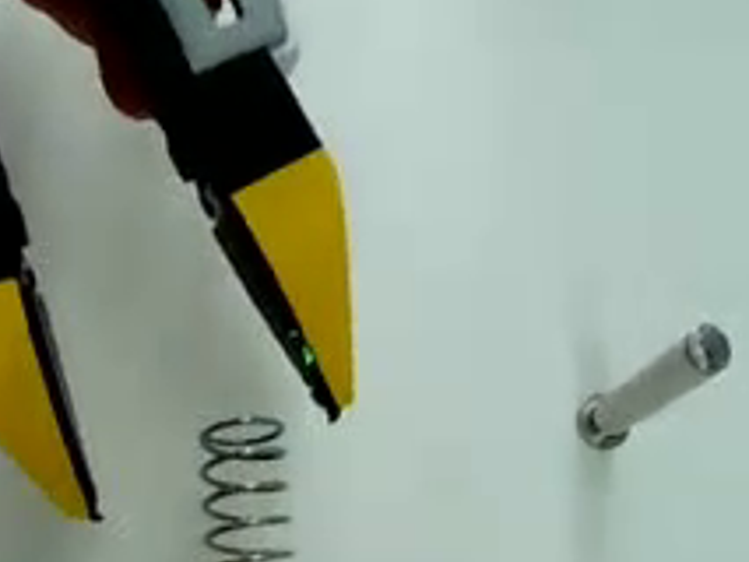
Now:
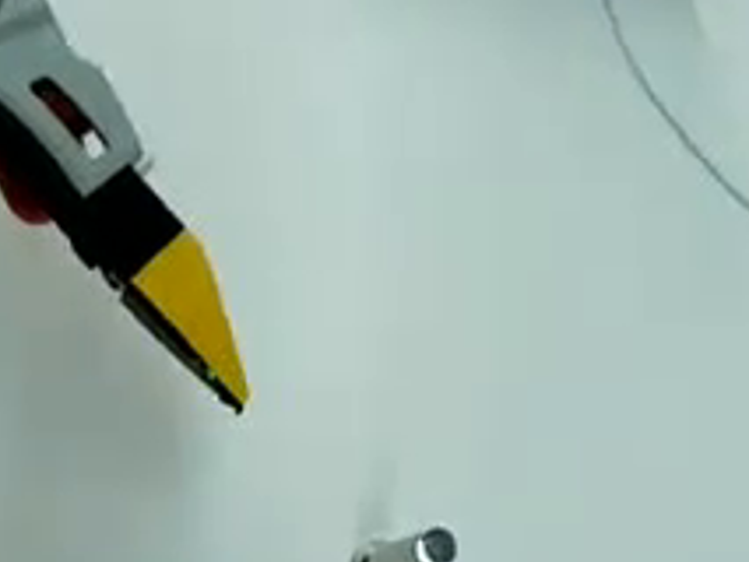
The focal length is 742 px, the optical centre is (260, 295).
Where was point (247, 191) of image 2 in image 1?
[399, 46]
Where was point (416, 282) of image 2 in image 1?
[586, 132]
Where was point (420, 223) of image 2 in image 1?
[577, 78]
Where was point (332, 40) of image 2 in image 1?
out of view
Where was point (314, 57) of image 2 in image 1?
out of view
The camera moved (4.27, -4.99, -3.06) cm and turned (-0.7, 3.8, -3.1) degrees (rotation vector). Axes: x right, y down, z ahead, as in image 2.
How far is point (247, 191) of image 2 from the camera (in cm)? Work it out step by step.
Same point in image 1: (399, 46)
Lens distortion: too large to triangulate
Estimated depth ≈ 28.5 cm
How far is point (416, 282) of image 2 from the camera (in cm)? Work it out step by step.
Same point in image 1: (586, 132)
Lens distortion: too large to triangulate
Estimated depth ≈ 27.7 cm
